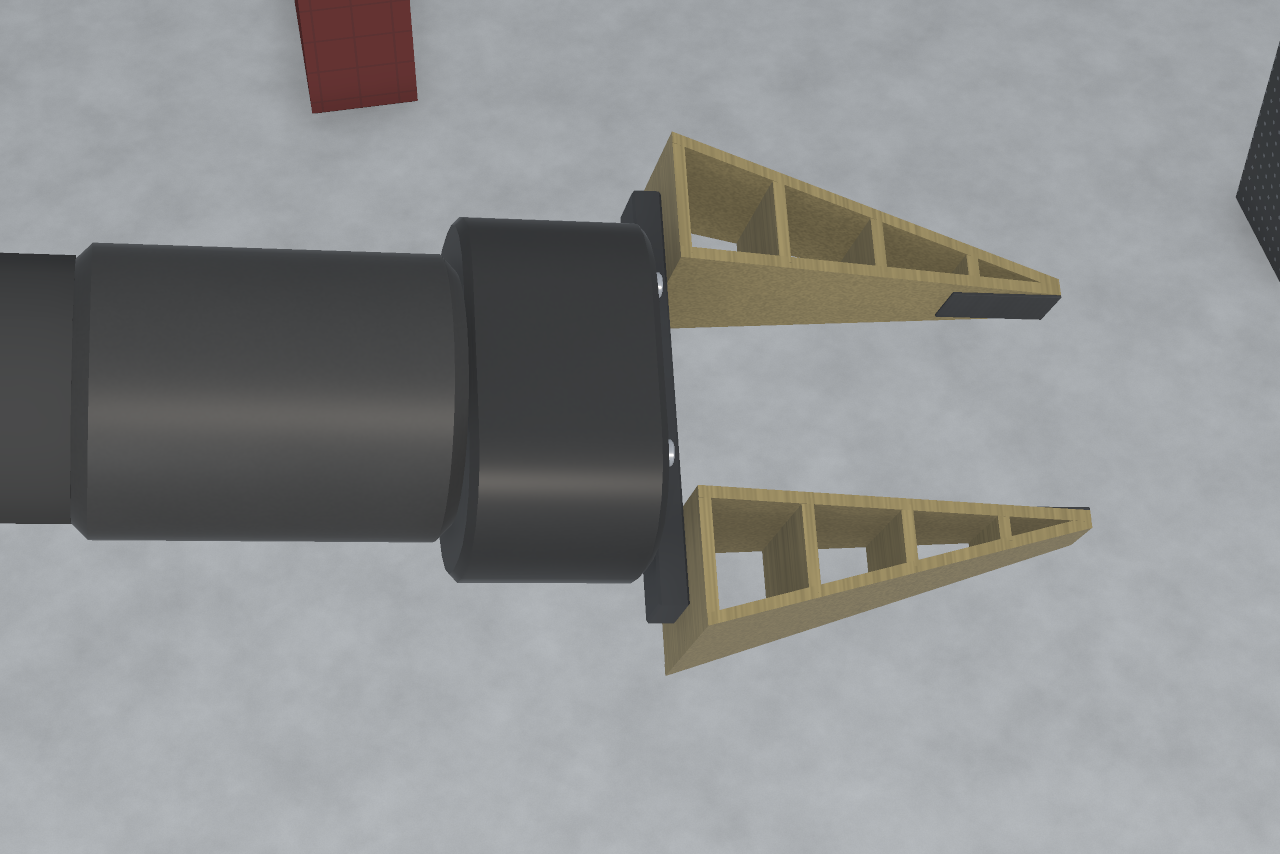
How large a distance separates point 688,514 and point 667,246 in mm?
56

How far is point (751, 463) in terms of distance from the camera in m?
1.926

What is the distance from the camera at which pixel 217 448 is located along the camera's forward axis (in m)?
0.413

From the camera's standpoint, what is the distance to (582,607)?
1.829 meters

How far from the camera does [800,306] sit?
1.559 ft

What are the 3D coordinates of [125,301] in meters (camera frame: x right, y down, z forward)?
(-0.091, -0.022, 0.412)

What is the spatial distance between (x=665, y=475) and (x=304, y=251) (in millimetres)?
79

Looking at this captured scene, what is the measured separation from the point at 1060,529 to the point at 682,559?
0.077 metres

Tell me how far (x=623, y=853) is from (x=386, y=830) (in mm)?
173

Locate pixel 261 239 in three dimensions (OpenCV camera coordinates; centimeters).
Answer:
(-33.8, -16.8, 208.9)

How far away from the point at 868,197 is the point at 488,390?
68.35 inches

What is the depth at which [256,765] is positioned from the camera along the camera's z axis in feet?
5.681

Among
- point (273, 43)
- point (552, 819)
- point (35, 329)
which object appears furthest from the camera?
point (273, 43)

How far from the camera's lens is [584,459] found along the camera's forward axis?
0.424m

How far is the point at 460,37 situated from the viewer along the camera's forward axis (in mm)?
2272

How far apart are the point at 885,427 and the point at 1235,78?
576mm

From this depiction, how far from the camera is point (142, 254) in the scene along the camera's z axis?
424 mm

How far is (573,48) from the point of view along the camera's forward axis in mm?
2263

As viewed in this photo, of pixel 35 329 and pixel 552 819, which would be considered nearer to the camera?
pixel 35 329

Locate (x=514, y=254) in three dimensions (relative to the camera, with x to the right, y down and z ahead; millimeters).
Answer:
(-23, -32, 436)

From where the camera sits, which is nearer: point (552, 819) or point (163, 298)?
point (163, 298)

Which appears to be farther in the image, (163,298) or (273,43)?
(273,43)

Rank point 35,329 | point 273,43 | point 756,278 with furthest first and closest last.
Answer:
point 273,43 → point 756,278 → point 35,329
